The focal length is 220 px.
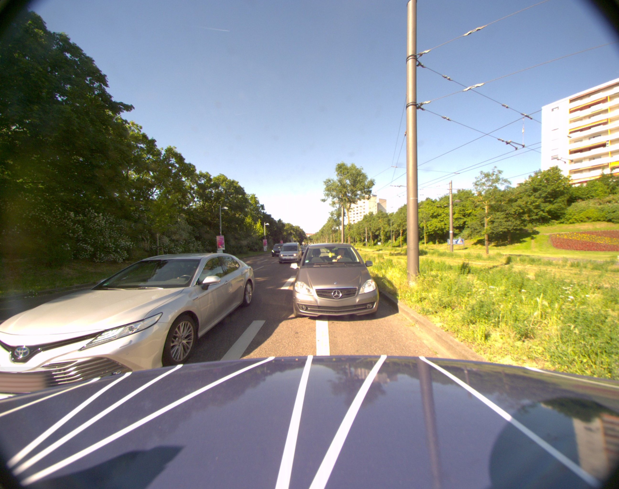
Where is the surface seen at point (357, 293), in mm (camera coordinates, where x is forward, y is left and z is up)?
(4192, -907, -894)

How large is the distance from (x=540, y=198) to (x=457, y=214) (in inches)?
494

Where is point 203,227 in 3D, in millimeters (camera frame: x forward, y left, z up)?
(28172, 13953, 2509)

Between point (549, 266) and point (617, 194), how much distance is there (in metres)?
39.5

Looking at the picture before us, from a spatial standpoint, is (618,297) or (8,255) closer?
(618,297)

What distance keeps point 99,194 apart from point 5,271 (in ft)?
16.9

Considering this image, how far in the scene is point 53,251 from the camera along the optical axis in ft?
38.5

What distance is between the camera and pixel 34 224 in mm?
12050

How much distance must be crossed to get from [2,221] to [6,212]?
0.55 m

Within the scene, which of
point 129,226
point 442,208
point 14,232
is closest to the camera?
point 14,232

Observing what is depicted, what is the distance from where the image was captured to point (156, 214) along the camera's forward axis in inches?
746

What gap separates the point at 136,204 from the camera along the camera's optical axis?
20.5 m

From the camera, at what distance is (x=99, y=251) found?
1422 cm

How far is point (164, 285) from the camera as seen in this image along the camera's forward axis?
4503mm

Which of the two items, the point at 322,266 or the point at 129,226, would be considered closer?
the point at 322,266

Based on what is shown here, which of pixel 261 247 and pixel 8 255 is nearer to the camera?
pixel 8 255

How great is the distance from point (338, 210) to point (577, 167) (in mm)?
74349

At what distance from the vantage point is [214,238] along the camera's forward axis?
2908 centimetres

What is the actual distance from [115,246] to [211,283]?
1622 cm

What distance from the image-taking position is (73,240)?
13.2 meters

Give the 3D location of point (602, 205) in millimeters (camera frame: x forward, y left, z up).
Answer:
(32301, -43429, 6124)

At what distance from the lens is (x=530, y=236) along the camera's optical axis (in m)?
34.7

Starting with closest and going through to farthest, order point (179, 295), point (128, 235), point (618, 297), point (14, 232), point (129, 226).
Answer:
point (179, 295) < point (618, 297) < point (14, 232) < point (128, 235) < point (129, 226)
